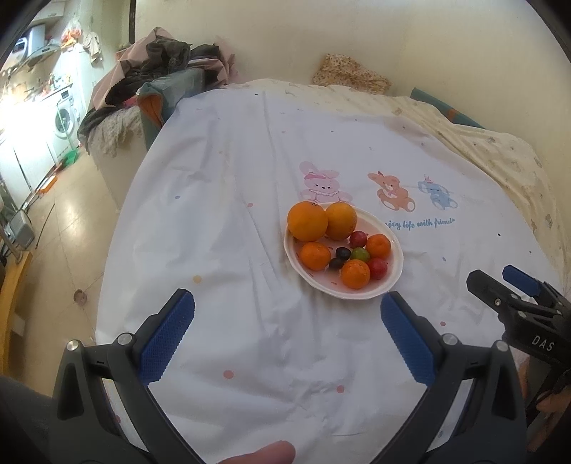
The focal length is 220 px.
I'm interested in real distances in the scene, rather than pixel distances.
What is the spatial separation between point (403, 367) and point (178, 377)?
0.269 meters

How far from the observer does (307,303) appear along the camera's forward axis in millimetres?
273

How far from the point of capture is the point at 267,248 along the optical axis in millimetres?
327

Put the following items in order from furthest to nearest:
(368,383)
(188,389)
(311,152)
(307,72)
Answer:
(307,72), (311,152), (368,383), (188,389)

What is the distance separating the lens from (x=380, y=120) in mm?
792

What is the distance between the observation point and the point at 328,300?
0.943ft

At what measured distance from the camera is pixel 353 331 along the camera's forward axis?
0.258m

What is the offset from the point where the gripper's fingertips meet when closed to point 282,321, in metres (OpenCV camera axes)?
(-0.004, 0.076, 0.117)

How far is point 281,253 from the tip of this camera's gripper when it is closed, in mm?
194

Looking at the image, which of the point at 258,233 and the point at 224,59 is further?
the point at 224,59

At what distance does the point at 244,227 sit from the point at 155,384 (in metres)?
0.259

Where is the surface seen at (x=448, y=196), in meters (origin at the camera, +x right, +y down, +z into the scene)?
(0.455, -0.092, 0.491)

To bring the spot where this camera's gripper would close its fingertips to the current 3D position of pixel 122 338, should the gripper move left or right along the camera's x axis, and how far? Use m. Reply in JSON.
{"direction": "left", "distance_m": 0.064}

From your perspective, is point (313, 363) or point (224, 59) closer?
point (313, 363)

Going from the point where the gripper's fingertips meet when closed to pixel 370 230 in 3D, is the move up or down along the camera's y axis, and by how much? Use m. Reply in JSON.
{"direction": "up", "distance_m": 0.031}

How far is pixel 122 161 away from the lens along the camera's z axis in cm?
61.5

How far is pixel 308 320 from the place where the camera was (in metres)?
0.258

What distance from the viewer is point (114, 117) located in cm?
49.6

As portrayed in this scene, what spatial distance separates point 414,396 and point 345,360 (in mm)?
111

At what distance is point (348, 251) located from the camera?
0.338 meters

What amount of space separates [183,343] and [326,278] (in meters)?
0.214

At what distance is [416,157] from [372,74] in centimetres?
123.7

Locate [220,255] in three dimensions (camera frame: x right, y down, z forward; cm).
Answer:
(-9.0, 3.6, 29.1)

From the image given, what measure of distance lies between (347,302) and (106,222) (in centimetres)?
124.9

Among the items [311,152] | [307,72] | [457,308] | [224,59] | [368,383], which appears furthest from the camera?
[307,72]

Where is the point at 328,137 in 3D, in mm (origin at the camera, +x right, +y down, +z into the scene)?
(123, -269, 605)

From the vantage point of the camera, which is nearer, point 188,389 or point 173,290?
point 188,389
